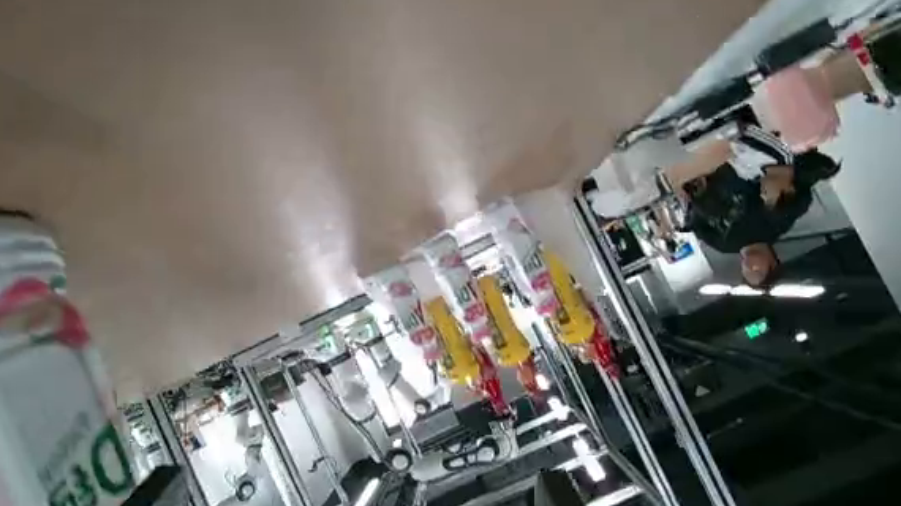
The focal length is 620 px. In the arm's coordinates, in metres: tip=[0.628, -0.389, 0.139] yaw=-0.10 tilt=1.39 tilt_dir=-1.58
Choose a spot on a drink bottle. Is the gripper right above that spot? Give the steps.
Drink bottle: pixel (15, 383)
Spot straight below the gripper: (137, 3)
Offset right in the image ~ -0.113 m
Offset up in the image ~ -0.067 m
Image right, in the arm's axes = (cos(yaw), sin(yaw)) = (cos(-0.10), sin(-0.10)) = (0.995, -0.100)
Image up, in the arm's axes = (-sin(yaw), cos(yaw)) = (0.100, 0.995)
Move = offset right * image right + offset up * image up = -0.113 * (0.995, -0.100) + (-0.067) * (0.100, 0.995) = (-0.119, -0.055) m
Target = tip + move = (0.628, -0.389) + (-0.119, -0.055) = (0.509, -0.444) m
Distance to move = sqrt((-0.119)**2 + (-0.055)**2) = 0.131 m
Lined up (within 0.02 m)? 0.131 >= 0.02, so no
